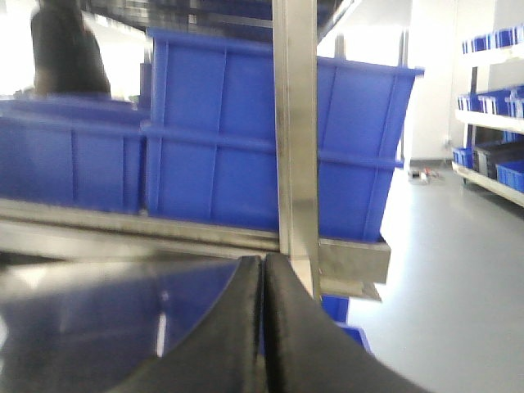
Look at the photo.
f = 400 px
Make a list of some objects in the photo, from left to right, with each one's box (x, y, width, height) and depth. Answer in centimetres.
blue plastic bin: [0, 111, 142, 102], 78.7 cm
metal shelving rack: [0, 0, 391, 300], 71.0 cm
blue plastic bin: [142, 125, 260, 117], 73.8 cm
blue plastic bin: [149, 29, 273, 129], 69.8 cm

